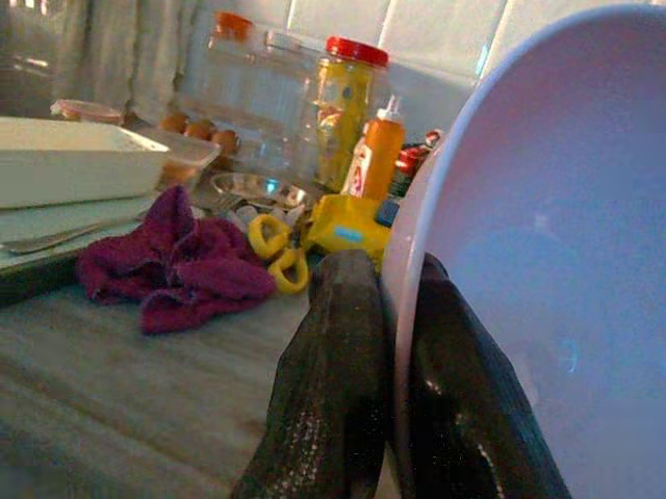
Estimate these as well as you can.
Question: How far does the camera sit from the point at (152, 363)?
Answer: The depth is 226 millimetres.

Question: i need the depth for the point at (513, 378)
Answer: Roughly 61 millimetres from the viewpoint.

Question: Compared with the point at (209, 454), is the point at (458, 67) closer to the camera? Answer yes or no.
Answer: No.

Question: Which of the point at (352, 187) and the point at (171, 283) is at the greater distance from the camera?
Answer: The point at (352, 187) is farther.

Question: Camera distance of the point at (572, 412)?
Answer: It's about 131 millimetres away.

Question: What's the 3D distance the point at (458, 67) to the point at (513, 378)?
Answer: About 715 millimetres, straight-line.

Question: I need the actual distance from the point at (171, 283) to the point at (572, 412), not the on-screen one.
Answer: ~232 millimetres

